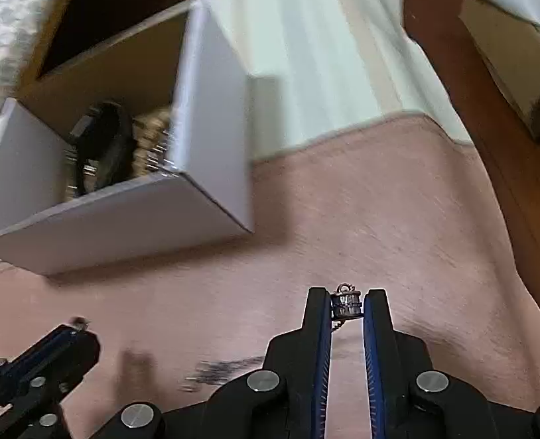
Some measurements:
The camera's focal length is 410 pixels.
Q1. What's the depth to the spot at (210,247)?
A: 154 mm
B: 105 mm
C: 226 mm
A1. C

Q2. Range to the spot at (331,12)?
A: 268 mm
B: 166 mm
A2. A

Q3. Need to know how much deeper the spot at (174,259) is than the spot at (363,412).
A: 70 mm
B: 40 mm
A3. A

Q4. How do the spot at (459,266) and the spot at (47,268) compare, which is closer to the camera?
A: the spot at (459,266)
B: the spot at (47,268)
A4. A

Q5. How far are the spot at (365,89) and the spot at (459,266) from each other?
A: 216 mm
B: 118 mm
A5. B

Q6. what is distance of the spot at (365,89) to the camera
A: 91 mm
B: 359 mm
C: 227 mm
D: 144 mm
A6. C

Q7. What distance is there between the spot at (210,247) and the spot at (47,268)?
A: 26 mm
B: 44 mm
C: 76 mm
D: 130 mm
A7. D

